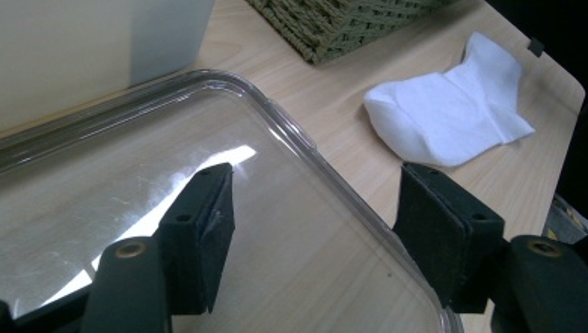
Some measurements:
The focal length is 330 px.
Question: Work out whether the spot at pixel x=361, y=36 or the spot at pixel x=59, y=98 is the more distant one.
Answer: the spot at pixel x=361, y=36

Question: Work out whether the spot at pixel x=89, y=276 or the spot at pixel x=441, y=77 is the more distant one.
Answer: the spot at pixel x=441, y=77

Question: Work out whether the spot at pixel x=321, y=104 or the spot at pixel x=112, y=145 is the more distant one.
Answer: the spot at pixel x=321, y=104

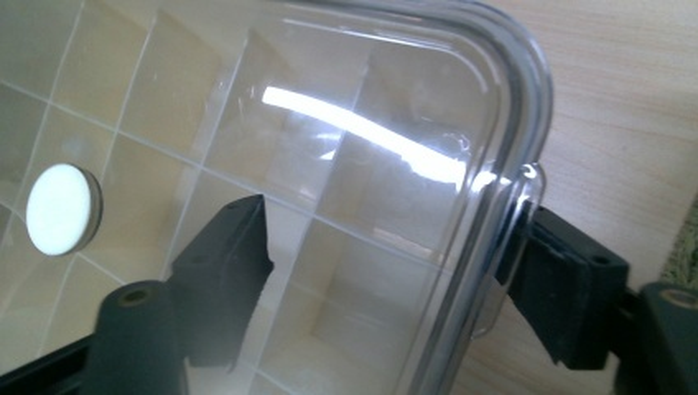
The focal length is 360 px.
Question: Work out whether the spot at pixel x=116, y=183 or the spot at pixel x=51, y=183 is the more distant one.
Answer: the spot at pixel x=116, y=183

Question: Work out whether the spot at pixel x=514, y=311 or the spot at pixel x=32, y=139 is the more distant one.
Answer: the spot at pixel x=32, y=139

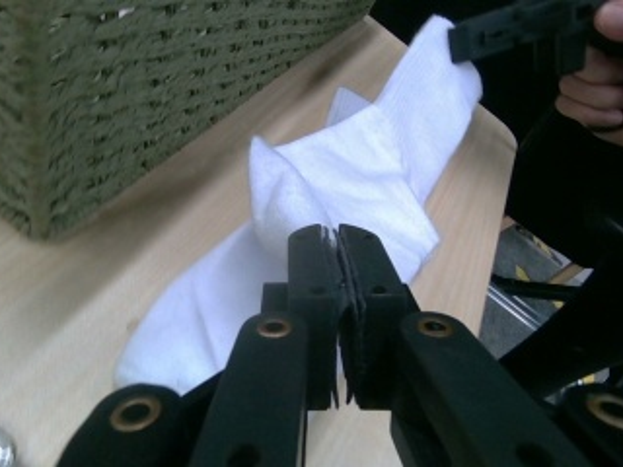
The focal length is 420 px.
Question: Work out whether the spot at pixel x=468, y=135 or the spot at pixel x=164, y=244 is the more distant one.
Answer: the spot at pixel x=468, y=135

Question: Work out whether the spot at pixel x=51, y=444 or the spot at pixel x=569, y=86 is the more distant one.
Answer: the spot at pixel x=569, y=86

